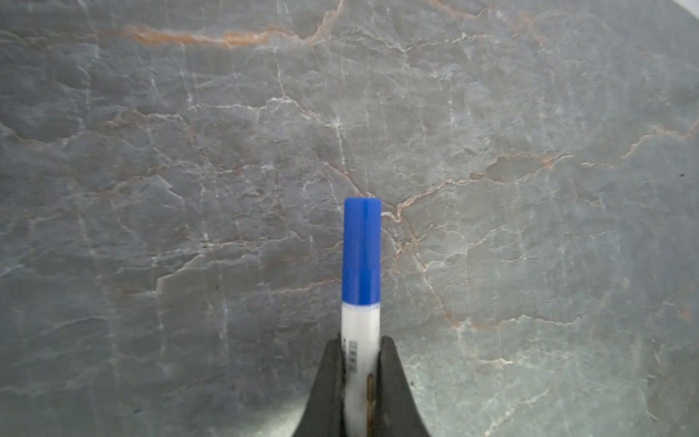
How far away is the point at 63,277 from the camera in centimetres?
8.5

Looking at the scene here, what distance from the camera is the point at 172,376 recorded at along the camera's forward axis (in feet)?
0.298

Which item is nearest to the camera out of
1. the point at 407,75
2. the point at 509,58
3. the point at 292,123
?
the point at 292,123

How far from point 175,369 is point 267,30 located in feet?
0.462

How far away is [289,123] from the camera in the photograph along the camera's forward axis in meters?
0.116

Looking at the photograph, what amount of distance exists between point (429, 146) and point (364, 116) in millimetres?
40

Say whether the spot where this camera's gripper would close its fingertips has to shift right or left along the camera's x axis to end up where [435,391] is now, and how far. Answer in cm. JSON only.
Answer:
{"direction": "right", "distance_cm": 4.1}

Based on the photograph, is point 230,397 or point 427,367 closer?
point 230,397

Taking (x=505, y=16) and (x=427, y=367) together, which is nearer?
(x=427, y=367)

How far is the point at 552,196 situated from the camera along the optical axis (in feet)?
0.545

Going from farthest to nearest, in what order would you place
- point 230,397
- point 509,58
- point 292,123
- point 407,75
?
point 509,58 > point 407,75 > point 292,123 > point 230,397

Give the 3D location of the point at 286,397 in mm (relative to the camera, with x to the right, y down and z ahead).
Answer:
(-28, 71, 102)

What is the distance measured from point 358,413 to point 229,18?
0.519 feet

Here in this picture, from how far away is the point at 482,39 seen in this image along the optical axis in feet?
0.533

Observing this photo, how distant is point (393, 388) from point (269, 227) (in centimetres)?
7.4

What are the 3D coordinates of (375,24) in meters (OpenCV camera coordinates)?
(0.012, -0.099, 0.137)

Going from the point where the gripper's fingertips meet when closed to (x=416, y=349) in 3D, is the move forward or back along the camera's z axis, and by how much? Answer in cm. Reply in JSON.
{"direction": "forward", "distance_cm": 2.8}

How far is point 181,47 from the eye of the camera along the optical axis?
0.105 metres

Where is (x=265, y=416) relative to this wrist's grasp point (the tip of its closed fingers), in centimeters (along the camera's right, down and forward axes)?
(-3.5, 2.5, 0.4)

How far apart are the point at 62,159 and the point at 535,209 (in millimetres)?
234

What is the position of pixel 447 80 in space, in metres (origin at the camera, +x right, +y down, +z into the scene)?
(0.056, -0.076, 0.149)

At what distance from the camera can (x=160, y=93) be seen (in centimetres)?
10.0

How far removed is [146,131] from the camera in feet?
0.319

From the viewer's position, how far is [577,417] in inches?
5.93

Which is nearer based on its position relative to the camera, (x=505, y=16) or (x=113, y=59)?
(x=113, y=59)

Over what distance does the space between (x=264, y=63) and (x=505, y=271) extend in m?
0.167

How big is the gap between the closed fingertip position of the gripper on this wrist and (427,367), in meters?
0.052
